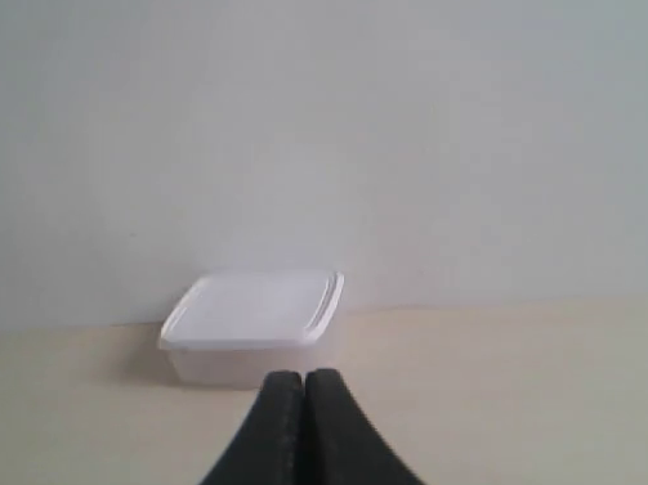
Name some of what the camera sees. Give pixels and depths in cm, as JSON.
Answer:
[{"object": "white container", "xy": [254, 323], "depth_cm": 64.7}]

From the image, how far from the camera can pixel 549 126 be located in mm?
601

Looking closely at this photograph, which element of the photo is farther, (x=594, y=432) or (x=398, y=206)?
(x=398, y=206)

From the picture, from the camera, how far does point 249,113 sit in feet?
2.12

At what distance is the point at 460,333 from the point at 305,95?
0.29 m

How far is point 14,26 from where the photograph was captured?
2.112ft

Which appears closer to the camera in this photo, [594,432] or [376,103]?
[594,432]

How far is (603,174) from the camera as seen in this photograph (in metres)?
0.62

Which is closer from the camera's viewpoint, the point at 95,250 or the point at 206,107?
the point at 206,107

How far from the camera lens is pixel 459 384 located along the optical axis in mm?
600

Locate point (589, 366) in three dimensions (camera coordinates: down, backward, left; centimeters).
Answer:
(11.1, -58.9, -23.8)

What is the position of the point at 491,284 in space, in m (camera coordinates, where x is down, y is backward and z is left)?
(0.046, -0.697, -0.180)

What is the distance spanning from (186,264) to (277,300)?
0.15 metres

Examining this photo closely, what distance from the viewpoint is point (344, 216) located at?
0.69m

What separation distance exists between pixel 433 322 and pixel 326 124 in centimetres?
24.2

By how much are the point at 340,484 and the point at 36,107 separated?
2.328 ft

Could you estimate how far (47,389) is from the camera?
0.73 meters

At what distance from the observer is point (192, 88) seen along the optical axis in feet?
2.11
